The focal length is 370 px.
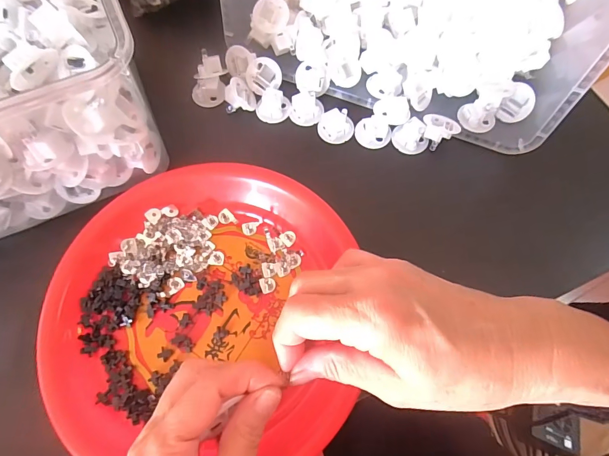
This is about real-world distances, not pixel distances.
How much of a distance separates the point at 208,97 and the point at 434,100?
21.5 centimetres

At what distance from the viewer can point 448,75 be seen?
0.337 m

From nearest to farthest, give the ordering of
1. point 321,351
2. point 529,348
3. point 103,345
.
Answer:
point 529,348 < point 321,351 < point 103,345

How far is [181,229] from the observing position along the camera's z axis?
0.306 metres

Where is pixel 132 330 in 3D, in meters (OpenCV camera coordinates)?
(-0.131, 0.078, 0.282)

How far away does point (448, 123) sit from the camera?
13.10 inches

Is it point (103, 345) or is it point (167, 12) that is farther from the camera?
point (167, 12)

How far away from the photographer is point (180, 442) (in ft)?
0.575

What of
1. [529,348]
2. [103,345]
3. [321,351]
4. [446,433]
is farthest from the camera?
[446,433]

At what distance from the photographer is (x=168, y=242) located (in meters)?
0.302

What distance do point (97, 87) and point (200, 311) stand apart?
0.170 meters

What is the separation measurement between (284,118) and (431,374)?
0.263 m

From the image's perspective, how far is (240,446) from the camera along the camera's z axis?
0.612ft

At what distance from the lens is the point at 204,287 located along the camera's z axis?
29.0cm

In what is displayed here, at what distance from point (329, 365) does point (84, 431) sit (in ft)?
0.585

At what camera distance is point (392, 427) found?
406mm

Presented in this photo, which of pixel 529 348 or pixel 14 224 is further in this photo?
pixel 14 224

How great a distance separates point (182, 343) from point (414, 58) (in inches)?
12.60

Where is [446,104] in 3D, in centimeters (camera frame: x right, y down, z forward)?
(13.2, -11.4, 34.5)

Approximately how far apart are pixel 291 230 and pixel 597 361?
206 millimetres

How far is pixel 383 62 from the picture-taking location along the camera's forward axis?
1.137ft

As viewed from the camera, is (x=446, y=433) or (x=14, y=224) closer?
(x=14, y=224)

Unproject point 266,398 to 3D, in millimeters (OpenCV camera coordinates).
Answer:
(-20, 91, 198)
